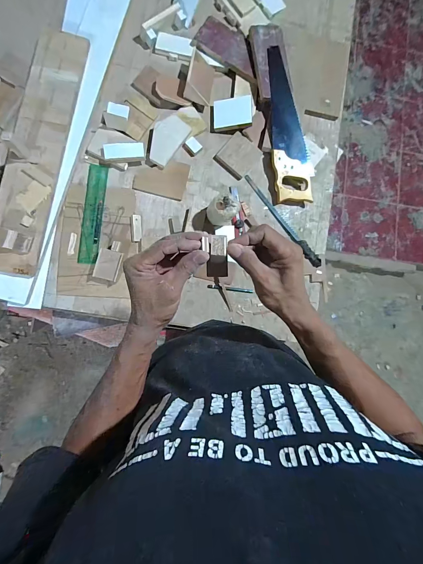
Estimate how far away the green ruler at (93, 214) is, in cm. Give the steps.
Edges: (99, 165), (86, 264)
True size ≈ 25.2 cm
Size in pixels = sqrt((99 - 86)^2 + (264 - 165)^2) = 100 px
Focal length ≈ 270 px
Distance from the camera = focal length * true size / size in pixels = 270 * 25.2 / 100 = 68.0 cm
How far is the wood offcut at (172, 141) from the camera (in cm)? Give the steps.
Edges: (183, 120), (149, 163)
True size ≈ 14.2 cm
Size in pixels = sqrt((183 - 149)^2 + (163 - 120)^2) = 55 px
Distance from the camera = focal length * true size / size in pixels = 270 * 14.2 / 55 = 69.7 cm
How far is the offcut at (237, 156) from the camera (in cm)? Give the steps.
Edges: (251, 142), (226, 170)
True size ≈ 10.4 cm
Size in pixels = sqrt((251 - 226)^2 + (170 - 142)^2) = 38 px
Distance from the camera = focal length * true size / size in pixels = 270 * 10.4 / 38 = 73.9 cm
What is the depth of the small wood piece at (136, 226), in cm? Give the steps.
Edges: (135, 214), (136, 243)
True size ≈ 7.4 cm
Size in pixels = sqrt((136 - 135)^2 + (243 - 214)^2) = 29 px
Distance from the camera = focal length * true size / size in pixels = 270 * 7.4 / 29 = 68.9 cm
